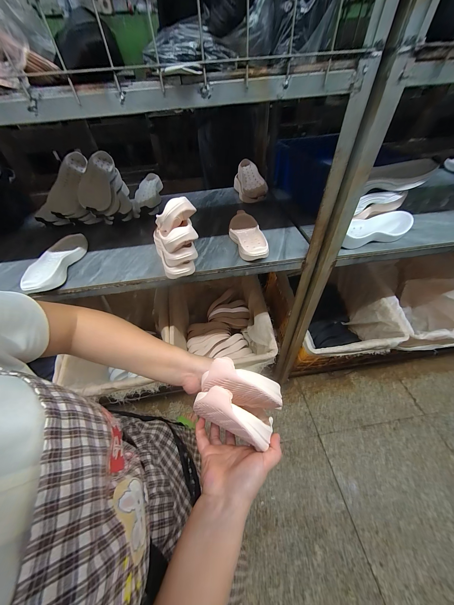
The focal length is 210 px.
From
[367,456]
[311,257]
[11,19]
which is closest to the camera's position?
[11,19]

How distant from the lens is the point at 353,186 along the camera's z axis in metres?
0.486

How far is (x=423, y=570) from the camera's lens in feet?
2.679

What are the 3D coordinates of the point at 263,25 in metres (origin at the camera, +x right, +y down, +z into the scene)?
(0.056, -0.426, 0.321)

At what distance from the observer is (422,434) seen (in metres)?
1.115

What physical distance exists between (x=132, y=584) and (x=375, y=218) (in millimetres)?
943

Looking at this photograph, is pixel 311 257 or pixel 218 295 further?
pixel 218 295

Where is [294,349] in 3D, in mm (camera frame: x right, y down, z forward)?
(325, 226, 1011)

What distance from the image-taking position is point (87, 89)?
0.336 meters

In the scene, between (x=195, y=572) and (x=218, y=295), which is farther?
(x=218, y=295)

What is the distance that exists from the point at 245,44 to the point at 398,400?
1655mm

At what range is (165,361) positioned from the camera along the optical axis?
33.7cm

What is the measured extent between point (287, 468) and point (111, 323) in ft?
3.807

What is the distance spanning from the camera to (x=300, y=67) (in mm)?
343

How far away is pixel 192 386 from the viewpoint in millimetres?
341

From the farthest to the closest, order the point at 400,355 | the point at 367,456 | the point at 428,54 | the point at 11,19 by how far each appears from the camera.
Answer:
1. the point at 400,355
2. the point at 367,456
3. the point at 428,54
4. the point at 11,19

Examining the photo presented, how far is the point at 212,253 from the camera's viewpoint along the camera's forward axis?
0.672m

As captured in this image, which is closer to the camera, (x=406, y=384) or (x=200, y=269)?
(x=200, y=269)

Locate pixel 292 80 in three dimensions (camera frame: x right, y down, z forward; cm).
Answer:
(11.1, -37.4, 35.3)

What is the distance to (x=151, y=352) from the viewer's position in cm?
33.6

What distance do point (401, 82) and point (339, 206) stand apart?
0.705 feet

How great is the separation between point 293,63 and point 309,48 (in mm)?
29

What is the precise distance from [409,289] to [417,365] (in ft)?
1.706
